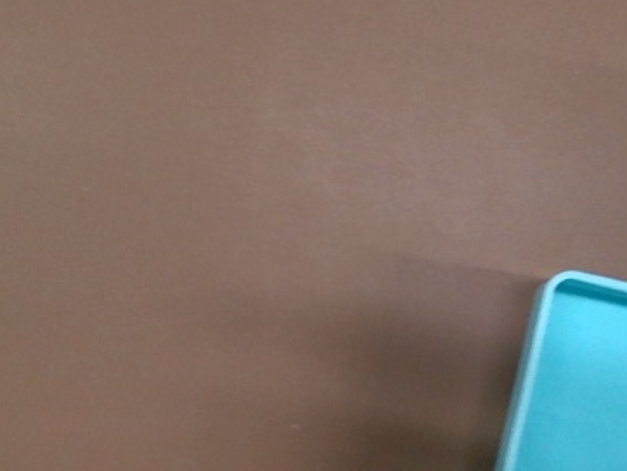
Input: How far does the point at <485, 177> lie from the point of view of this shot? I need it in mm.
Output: 455 mm.
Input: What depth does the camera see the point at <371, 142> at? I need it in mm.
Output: 472 mm.
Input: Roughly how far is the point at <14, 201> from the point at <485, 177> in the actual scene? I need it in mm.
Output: 352 mm.
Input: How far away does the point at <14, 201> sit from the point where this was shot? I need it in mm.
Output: 526 mm.
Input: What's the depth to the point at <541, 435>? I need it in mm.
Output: 444 mm.
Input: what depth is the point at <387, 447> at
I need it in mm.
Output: 465 mm.
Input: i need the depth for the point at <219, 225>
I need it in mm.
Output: 493 mm.
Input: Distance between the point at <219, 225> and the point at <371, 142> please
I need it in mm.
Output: 125 mm.
